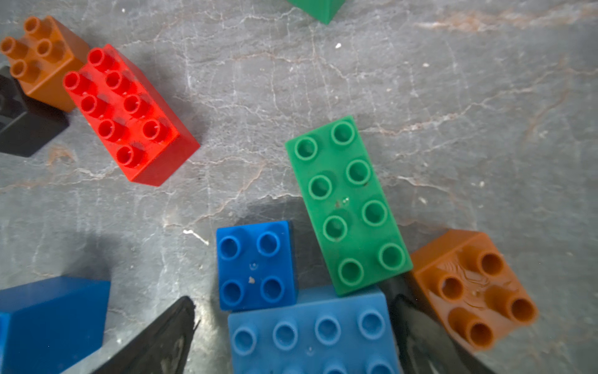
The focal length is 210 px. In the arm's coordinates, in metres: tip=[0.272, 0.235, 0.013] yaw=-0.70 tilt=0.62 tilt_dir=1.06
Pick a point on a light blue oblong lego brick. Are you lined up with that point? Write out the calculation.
Light blue oblong lego brick: pixel (312, 334)
Going straight down, the gripper lands at: (294, 305)
Error right in the picture: about 0.009 m
Error up in the picture: about -0.004 m
Picture right, in the arm's axes = (cos(yaw), sin(yaw)) = (cos(-0.70), sin(-0.70)) = (0.765, -0.644)
Picture up, in the arm's axes = (-sin(yaw), cos(yaw)) = (0.644, 0.765)
Move = error right * picture right + error up * picture up = 0.009 * (0.765, -0.644) + (-0.004) * (0.644, 0.765) = (0.004, -0.009) m
New position = tip + move = (0.272, 0.235) + (0.004, -0.009) = (0.276, 0.226) m
Distance to move = sqrt(0.004^2 + (-0.009)^2) = 0.010 m
Lined up (within 0.02 m)? 0.010 < 0.02, so yes
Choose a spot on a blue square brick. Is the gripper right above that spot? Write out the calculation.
Blue square brick: pixel (256, 265)
Going straight down, the gripper lands at: (294, 305)
Error right in the picture: about -0.014 m
Error up in the picture: about 0.018 m
Picture right, in the arm's axes = (cos(yaw), sin(yaw)) = (cos(-0.70), sin(-0.70)) = (0.765, -0.644)
Picture up, in the arm's axes = (-sin(yaw), cos(yaw)) = (0.644, 0.765)
Move = error right * picture right + error up * picture up = -0.014 * (0.765, -0.644) + 0.018 * (0.644, 0.765) = (0.001, 0.023) m
New position = tip + move = (0.272, 0.235) + (0.001, 0.023) = (0.273, 0.258) m
Distance to move = sqrt(0.001^2 + 0.023^2) = 0.023 m
Lined up (within 0.02 m)? 0.023 >= 0.02, so no
